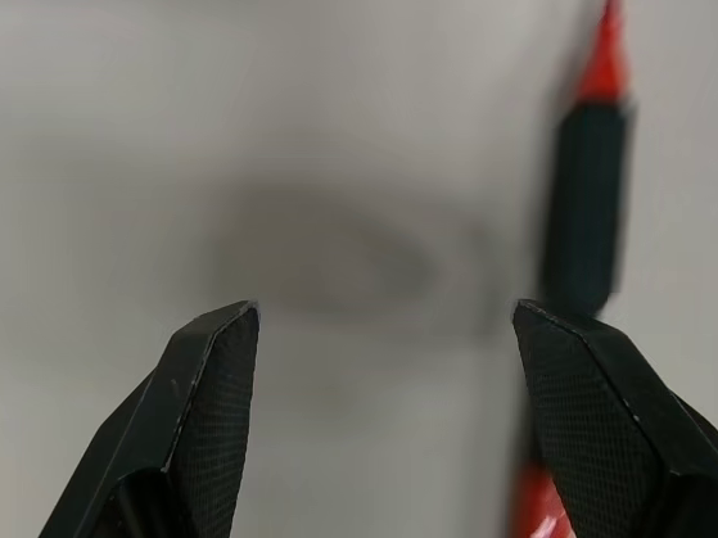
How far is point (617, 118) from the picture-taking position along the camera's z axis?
0.117 metres

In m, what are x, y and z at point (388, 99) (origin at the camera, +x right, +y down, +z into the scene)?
(0.007, -0.041, 0.124)

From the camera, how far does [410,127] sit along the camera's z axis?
4.90 inches

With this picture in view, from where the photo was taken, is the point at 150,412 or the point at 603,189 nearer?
the point at 150,412

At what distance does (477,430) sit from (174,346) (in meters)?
0.076

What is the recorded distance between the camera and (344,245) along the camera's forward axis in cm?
12.2

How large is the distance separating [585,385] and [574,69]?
0.279 feet

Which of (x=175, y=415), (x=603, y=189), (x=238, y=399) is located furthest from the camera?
(x=603, y=189)

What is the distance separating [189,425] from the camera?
64 mm

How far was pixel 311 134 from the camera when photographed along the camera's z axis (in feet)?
0.407

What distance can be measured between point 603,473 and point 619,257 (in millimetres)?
68

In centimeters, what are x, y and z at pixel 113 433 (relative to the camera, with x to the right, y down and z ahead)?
(-3.1, 2.1, 6.3)

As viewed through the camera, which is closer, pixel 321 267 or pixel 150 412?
pixel 150 412

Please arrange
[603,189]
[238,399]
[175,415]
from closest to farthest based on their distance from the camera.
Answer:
[175,415]
[238,399]
[603,189]

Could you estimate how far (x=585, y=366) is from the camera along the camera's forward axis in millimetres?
75

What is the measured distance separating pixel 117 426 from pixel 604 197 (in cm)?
10.8

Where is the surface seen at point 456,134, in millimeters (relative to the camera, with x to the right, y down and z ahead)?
(24, -33, 125)

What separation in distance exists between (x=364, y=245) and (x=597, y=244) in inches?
2.10

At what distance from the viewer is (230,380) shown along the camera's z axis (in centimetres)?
8.2

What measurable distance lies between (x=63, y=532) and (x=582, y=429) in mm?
69

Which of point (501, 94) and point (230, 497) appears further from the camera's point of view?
point (501, 94)

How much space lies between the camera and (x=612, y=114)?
0.117 metres

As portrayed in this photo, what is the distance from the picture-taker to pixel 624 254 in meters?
0.124
